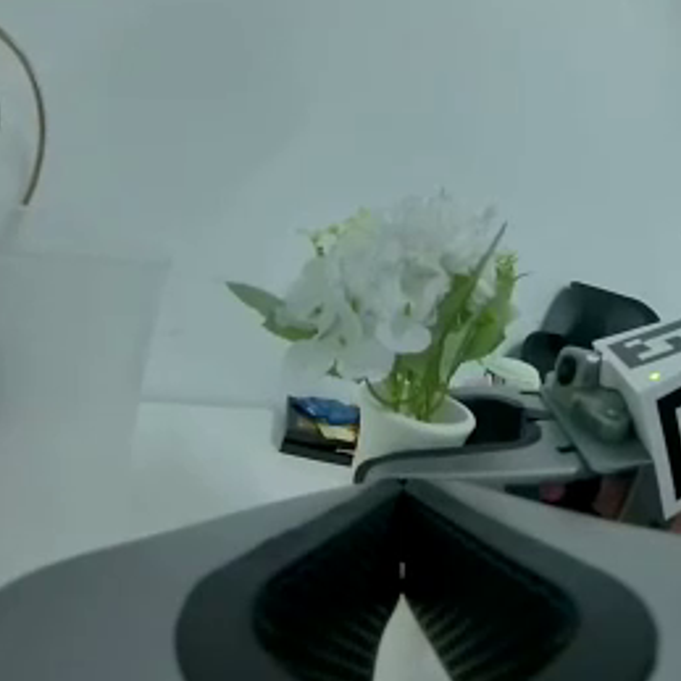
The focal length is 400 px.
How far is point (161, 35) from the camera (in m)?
0.41
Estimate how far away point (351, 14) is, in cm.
52.3
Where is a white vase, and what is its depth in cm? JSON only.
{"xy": [387, 432], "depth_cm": 17.1}
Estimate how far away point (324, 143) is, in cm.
54.5
